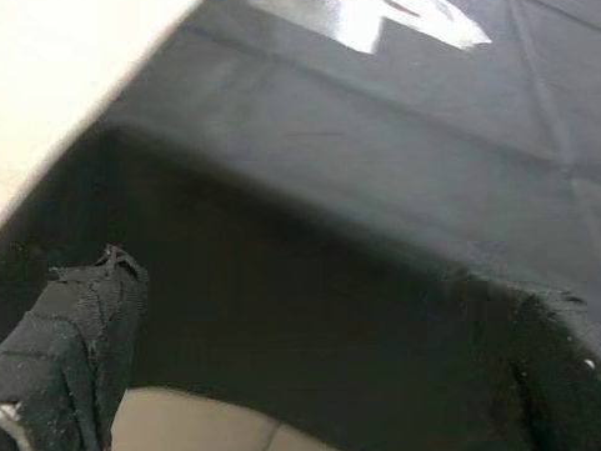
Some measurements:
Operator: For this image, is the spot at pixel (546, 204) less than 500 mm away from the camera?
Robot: Yes.
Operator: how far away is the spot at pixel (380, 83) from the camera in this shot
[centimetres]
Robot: Estimated at 22.7 cm.
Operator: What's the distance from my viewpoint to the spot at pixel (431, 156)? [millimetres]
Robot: Its depth is about 202 mm.
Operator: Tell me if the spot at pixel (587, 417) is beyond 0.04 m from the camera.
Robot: Yes.
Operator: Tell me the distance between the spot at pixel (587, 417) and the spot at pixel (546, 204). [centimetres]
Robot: ~15.6 cm
